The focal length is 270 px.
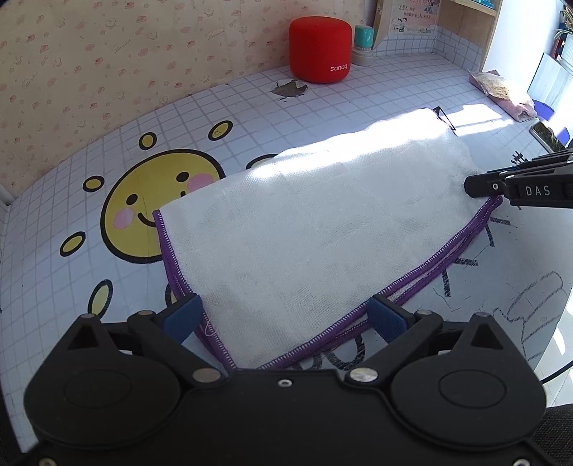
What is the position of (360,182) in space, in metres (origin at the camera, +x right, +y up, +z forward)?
(0.058, 0.039, 0.194)

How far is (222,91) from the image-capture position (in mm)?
290

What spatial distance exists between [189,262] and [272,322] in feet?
0.21

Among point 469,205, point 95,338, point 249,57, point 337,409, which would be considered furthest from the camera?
point 249,57

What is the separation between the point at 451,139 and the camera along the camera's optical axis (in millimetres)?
216

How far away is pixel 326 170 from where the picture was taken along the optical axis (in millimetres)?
200

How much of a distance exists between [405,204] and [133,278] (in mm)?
205

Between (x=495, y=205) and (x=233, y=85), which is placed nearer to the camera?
(x=495, y=205)

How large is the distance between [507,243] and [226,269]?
0.753 feet

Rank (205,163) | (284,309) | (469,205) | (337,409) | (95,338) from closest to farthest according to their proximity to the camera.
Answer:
(337,409)
(95,338)
(284,309)
(469,205)
(205,163)

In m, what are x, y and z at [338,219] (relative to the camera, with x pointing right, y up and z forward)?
(0.037, 0.010, 0.177)

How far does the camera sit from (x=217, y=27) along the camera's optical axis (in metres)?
0.23

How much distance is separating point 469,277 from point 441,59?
454mm

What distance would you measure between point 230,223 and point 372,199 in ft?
0.34

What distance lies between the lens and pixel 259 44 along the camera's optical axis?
28.0 centimetres

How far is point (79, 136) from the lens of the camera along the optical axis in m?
0.24

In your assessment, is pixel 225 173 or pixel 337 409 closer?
pixel 337 409

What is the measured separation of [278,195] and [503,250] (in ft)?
0.63

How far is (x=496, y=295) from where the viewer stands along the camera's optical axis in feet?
0.49

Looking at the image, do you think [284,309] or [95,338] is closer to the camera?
[95,338]

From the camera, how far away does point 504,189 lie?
5.09 inches

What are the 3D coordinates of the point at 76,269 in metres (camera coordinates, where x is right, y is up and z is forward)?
(-0.170, -0.029, 0.168)

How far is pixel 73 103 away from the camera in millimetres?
204
